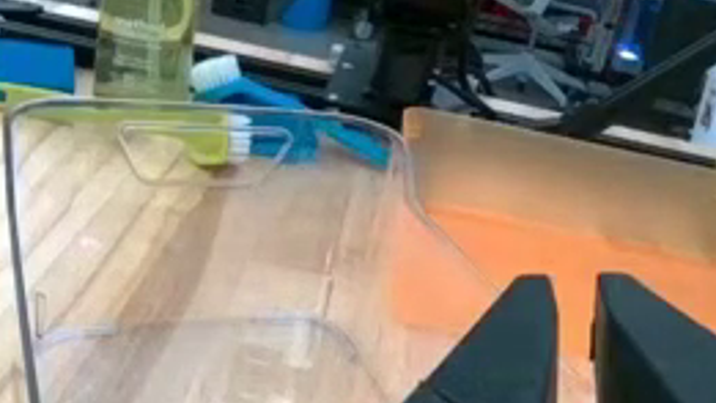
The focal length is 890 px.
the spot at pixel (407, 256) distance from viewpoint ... 48 cm
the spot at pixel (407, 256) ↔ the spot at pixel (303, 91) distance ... 32 cm
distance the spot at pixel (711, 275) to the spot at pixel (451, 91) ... 37 cm
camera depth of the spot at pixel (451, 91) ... 78 cm
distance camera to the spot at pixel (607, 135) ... 75 cm
